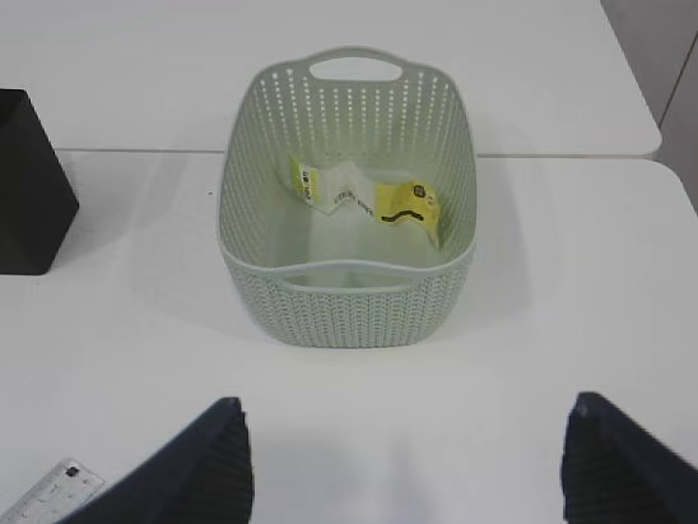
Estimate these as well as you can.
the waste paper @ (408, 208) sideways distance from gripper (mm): 9 right
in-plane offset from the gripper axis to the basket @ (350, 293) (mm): 26 left and 77 down
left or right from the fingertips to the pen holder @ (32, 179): left
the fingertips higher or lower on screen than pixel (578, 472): higher
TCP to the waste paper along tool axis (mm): 356
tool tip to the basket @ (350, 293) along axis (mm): 215
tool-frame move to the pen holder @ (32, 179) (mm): 240 left, 37 down and 315 forward
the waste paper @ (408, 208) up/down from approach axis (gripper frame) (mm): 73 down
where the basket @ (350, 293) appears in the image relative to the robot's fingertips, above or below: above
